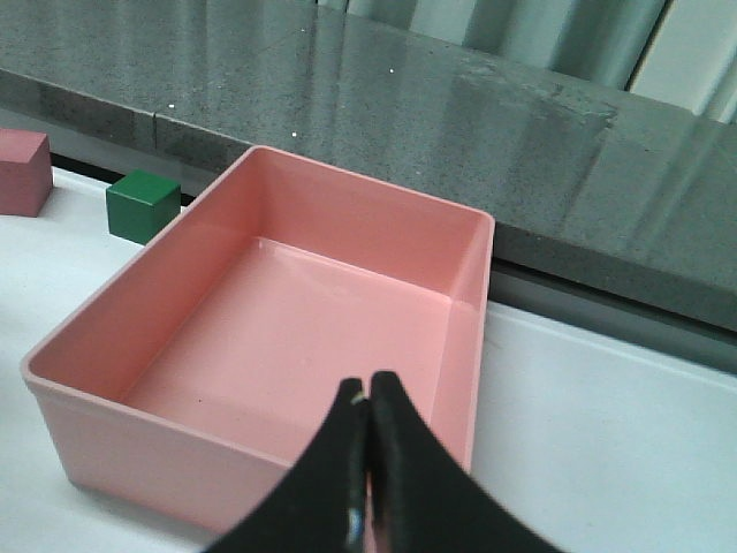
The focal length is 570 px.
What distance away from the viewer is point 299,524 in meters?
0.066

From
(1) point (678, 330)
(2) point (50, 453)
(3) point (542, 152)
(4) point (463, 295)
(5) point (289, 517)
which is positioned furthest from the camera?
(3) point (542, 152)

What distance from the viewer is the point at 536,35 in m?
1.045

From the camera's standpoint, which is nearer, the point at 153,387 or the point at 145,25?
the point at 153,387

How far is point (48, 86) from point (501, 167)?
480 millimetres

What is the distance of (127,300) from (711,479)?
46.9 cm

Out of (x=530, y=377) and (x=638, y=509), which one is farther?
(x=530, y=377)

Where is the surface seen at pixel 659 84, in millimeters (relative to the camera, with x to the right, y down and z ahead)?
(531, -322, 1033)

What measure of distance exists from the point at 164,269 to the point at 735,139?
0.959m

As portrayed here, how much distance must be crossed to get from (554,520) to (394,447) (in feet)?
1.233

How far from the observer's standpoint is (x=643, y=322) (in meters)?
0.572

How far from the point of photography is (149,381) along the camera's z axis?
414 millimetres

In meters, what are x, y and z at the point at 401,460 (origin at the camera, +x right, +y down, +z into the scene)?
(0.005, 0.028, 0.081)

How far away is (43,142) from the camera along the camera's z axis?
54.8cm

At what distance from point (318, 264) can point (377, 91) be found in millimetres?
310

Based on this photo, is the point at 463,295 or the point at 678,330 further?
the point at 678,330

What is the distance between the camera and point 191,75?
0.661m

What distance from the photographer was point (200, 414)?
1.319 feet

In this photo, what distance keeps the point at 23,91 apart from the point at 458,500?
2.136ft

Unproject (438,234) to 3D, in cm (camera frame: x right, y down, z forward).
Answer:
(7.0, -2.8, 54.2)

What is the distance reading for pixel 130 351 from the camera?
1.293ft

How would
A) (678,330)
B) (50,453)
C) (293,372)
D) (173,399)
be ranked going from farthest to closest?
(678,330) > (293,372) > (173,399) > (50,453)

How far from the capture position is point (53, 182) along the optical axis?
1.960 ft
